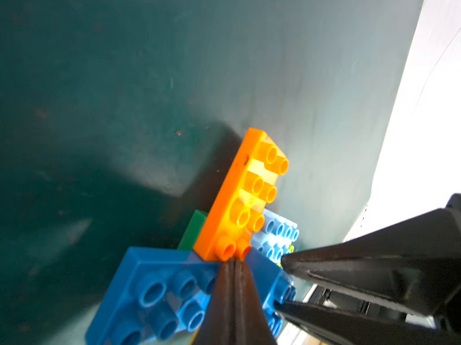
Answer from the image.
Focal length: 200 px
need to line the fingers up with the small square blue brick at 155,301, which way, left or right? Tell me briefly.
I'm going with left.

